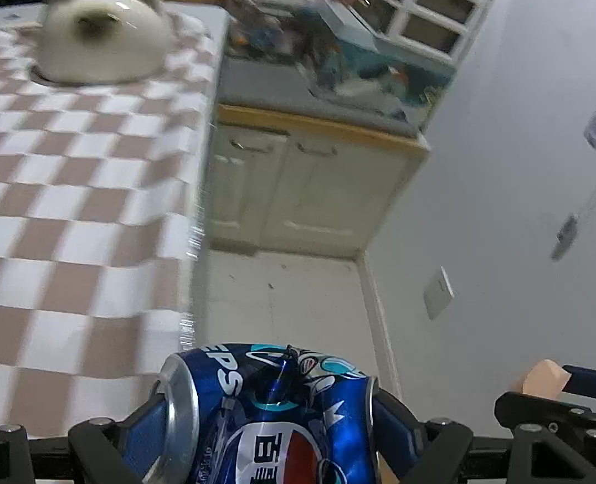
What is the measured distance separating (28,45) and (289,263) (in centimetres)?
99.2

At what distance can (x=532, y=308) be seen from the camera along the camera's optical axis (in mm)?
635

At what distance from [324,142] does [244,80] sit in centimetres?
25.1

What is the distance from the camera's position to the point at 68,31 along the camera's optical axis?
0.362 m

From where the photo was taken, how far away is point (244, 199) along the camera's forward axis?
1.119 metres

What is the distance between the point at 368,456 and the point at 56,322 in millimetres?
196

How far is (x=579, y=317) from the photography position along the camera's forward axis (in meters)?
0.530

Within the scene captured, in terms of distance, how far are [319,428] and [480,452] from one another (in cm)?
5.3

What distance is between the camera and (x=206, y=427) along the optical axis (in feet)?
0.378

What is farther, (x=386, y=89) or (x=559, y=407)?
(x=386, y=89)

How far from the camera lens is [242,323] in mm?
1109

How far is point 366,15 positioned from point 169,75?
2.222 ft

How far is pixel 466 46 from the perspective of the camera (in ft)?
2.855

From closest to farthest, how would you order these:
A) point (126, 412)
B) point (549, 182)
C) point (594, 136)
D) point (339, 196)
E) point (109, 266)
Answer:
point (126, 412)
point (109, 266)
point (594, 136)
point (549, 182)
point (339, 196)

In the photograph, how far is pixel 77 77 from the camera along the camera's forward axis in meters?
0.396

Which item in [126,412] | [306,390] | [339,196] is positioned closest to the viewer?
[306,390]

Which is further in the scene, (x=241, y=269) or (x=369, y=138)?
(x=241, y=269)

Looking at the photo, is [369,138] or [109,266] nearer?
[109,266]

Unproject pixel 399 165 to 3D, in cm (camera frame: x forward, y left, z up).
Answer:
(109.0, -27.5, 21.1)

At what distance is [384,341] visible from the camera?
44.56 inches

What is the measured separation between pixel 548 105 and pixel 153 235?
2.351ft

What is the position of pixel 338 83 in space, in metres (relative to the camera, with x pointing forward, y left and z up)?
(0.946, -0.101, 0.386)

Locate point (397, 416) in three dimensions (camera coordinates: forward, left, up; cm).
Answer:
(11.1, -3.0, -5.0)
